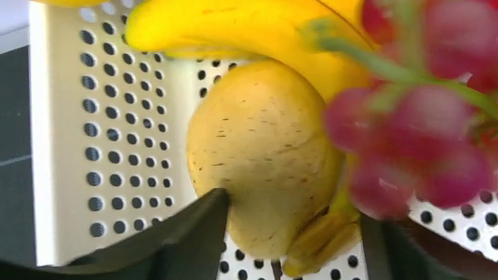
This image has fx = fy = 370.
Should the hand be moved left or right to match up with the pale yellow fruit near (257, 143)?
Left!

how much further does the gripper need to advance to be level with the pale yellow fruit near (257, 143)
Still 0.7 cm.

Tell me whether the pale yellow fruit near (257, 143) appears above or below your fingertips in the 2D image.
The pale yellow fruit near (257, 143) appears above the fingertips in the 2D image.

